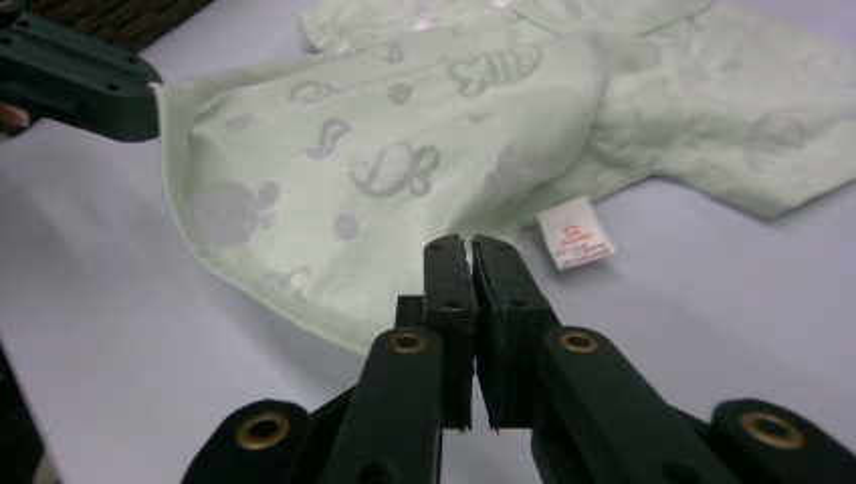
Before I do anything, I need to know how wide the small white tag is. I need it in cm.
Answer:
2.1 cm
